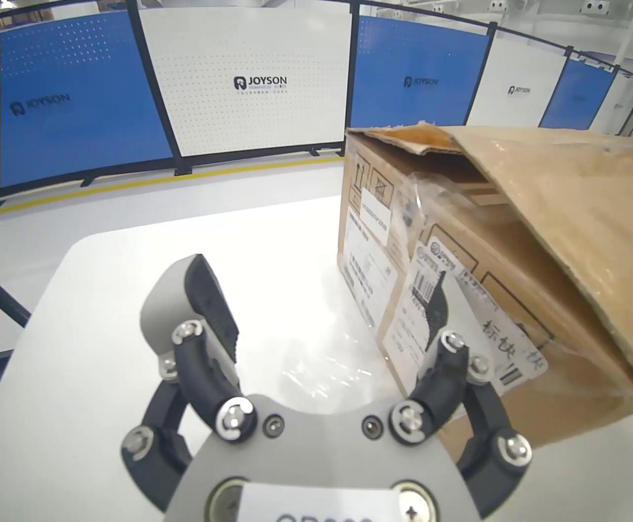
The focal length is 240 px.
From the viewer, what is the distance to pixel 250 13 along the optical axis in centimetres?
146.9

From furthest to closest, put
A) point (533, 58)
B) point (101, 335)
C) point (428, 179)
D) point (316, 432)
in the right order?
point (533, 58), point (101, 335), point (428, 179), point (316, 432)

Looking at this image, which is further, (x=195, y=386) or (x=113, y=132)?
(x=113, y=132)

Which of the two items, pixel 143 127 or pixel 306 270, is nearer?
pixel 306 270

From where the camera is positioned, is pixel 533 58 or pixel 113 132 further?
pixel 533 58

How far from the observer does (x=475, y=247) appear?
0.107 m

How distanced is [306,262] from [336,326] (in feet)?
0.341

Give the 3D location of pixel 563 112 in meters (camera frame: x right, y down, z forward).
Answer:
(3.181, -1.970, 2.792)

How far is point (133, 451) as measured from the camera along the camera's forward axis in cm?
6.3

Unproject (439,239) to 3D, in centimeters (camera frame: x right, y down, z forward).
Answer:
(6.3, -1.1, 12.7)

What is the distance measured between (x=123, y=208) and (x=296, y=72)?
1.621m

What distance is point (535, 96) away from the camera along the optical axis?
99.72 inches

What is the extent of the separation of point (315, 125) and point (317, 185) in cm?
67.3

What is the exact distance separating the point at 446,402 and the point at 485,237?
0.075 m

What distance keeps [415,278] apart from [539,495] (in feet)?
0.611

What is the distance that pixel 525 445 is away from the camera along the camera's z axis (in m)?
0.060

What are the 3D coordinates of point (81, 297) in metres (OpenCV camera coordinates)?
(-0.288, 0.044, 0.265)

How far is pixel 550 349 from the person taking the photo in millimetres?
83

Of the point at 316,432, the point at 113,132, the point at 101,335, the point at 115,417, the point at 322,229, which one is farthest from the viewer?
the point at 113,132

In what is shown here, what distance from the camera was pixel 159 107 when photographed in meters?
1.627

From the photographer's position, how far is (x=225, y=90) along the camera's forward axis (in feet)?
5.607

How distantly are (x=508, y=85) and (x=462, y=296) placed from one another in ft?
11.570

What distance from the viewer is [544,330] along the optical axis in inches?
3.30
